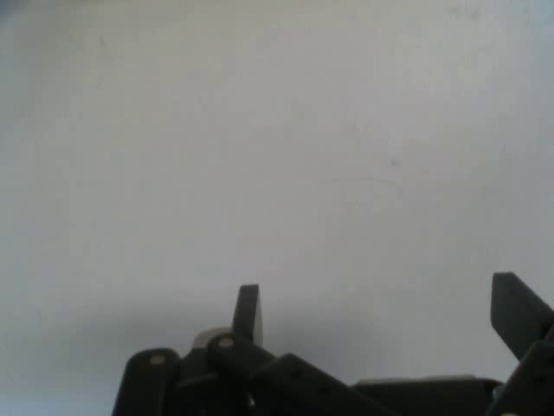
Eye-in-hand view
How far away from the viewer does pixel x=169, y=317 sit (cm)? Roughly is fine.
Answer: Roughly 35 cm.
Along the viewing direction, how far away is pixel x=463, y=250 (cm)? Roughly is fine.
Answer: Somewhere near 33 cm.
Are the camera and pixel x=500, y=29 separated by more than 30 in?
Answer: no
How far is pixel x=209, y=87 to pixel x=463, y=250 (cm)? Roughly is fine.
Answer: Approximately 19 cm.
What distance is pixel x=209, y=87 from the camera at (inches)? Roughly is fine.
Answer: 13 in or so.
